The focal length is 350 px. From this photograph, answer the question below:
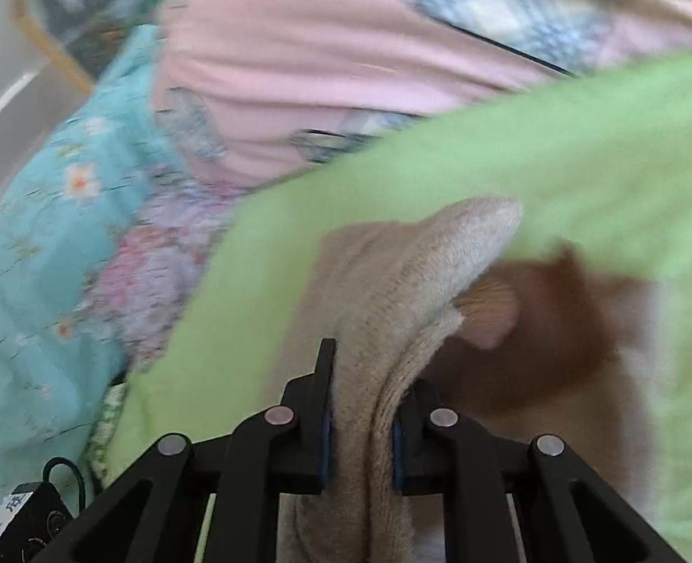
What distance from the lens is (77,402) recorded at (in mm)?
528

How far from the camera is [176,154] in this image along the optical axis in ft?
2.28

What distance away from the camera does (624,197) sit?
17.9cm

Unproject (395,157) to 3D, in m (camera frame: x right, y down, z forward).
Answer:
(0.056, -0.140, 0.377)

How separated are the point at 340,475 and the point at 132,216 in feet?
2.66

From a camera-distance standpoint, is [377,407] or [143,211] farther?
[143,211]

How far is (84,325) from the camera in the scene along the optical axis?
61.7 centimetres

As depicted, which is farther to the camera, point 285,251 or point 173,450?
point 285,251

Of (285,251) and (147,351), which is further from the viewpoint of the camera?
(147,351)

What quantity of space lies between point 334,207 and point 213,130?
0.30m

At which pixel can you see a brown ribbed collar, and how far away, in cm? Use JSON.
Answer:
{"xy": [550, 334], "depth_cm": 16.8}

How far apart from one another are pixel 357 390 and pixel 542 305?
0.14 metres

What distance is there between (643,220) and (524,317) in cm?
10.9

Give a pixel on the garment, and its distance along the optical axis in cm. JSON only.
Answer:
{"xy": [407, 282], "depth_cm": 10.6}

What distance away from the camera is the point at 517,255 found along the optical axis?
0.765 feet

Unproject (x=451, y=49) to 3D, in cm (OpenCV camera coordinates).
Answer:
(10.3, -22.7, 27.7)

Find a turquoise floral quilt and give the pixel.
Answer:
(31, 248)

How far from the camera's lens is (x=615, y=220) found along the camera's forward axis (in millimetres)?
181

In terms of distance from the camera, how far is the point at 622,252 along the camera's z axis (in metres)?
0.17

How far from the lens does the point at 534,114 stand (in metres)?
0.25
